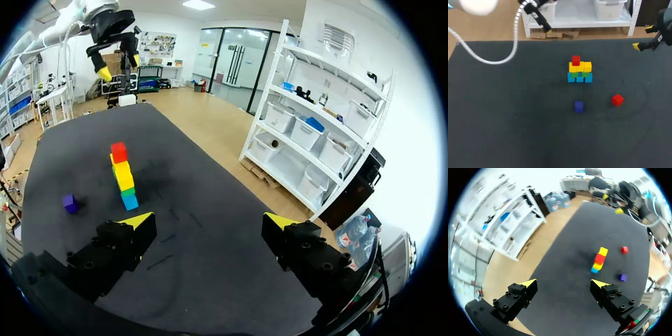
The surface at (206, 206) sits 0.343 m from the camera.
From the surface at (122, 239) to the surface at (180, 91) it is 4.233 m.
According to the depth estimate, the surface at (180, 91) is 3.672 m from the camera.
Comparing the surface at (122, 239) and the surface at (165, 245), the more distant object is the surface at (165, 245).
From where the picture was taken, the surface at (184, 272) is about 0.211 m away.
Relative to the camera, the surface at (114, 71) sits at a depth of 2.199 m.
